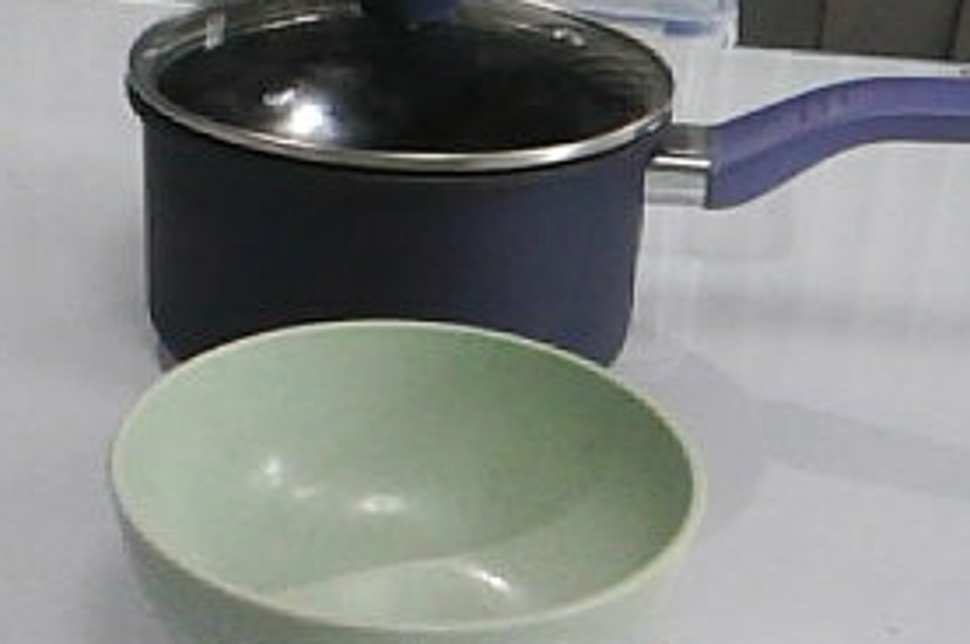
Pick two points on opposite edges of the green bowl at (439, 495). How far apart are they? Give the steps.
Real span ≈ 13.1 cm
Edges: (115, 437), (665, 579)
Span in pixels = √((665 − 115)² + (579 − 437)²) = 568 px
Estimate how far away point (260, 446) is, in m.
0.449
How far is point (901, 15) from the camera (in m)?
1.581
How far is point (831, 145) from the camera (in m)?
0.533
